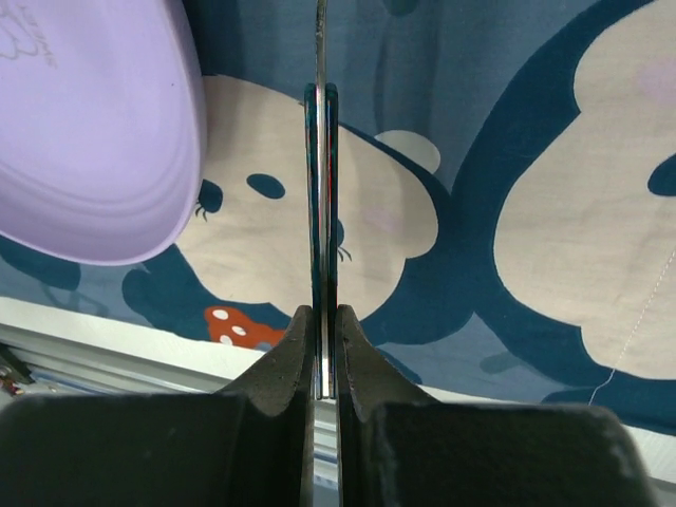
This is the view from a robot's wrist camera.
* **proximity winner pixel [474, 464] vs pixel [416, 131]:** pixel [474, 464]
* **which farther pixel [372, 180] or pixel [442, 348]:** pixel [442, 348]
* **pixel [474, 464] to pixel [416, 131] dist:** 4.5 inches
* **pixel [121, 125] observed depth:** 6.4 inches
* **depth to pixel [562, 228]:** 5.4 inches
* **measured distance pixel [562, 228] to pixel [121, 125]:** 6.6 inches
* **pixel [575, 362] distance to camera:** 6.9 inches
